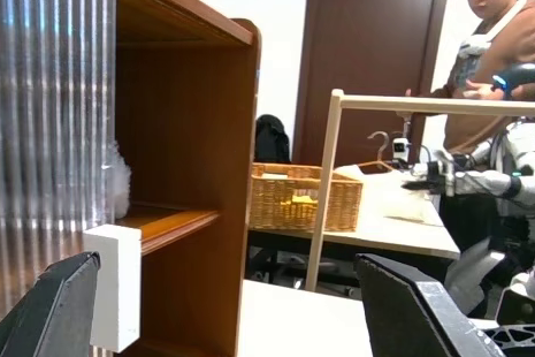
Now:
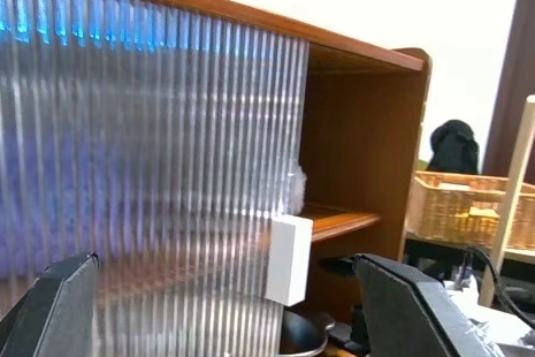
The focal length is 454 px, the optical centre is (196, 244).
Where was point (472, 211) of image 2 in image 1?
[293, 198]
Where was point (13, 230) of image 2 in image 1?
out of view
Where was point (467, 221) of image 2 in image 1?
[290, 208]
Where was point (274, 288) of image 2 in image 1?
[102, 320]
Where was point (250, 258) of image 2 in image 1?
hidden
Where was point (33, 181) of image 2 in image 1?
out of view
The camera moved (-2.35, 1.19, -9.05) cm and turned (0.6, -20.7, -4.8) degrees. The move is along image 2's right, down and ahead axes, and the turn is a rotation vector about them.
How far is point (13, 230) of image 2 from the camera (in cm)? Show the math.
Match in image 1: out of view, so can't triangulate
Depth by eye ≈ 21.2 cm
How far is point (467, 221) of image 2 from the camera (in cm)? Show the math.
Match in image 1: (290, 208)
Lens distortion: too large to triangulate
Depth by eye ≈ 102.5 cm
